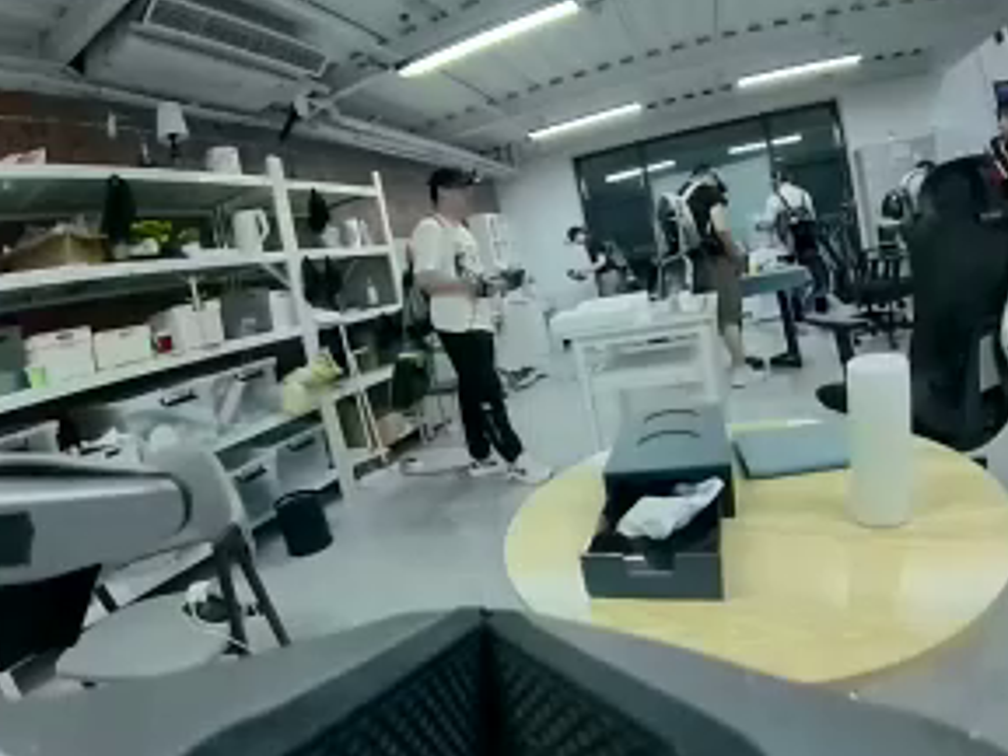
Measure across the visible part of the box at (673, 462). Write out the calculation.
Physical size ≈ 15.0 cm
Edges: (607, 462), (729, 462)
Size in the image = 729 - 607 = 122 px
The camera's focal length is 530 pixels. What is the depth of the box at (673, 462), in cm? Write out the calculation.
Depth = focal length * physical size / size in the image = 530 * 15.0 / 122 = 65.2 cm
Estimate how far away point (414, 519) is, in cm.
257.9
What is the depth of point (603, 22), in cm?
379.2
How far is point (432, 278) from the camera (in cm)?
263.7
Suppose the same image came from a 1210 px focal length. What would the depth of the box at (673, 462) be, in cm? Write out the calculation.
Depth = focal length * physical size / size in the image = 1210 * 15.0 / 122 = 148.8 cm
